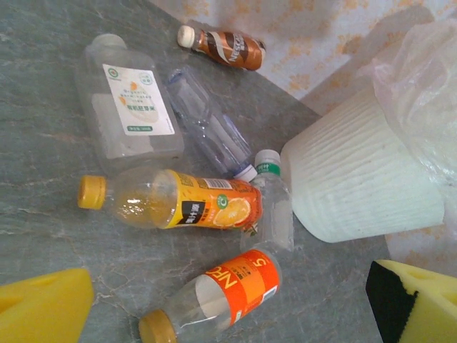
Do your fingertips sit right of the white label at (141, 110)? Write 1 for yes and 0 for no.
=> 1
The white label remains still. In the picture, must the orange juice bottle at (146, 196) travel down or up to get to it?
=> up
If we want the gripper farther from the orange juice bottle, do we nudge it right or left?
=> right
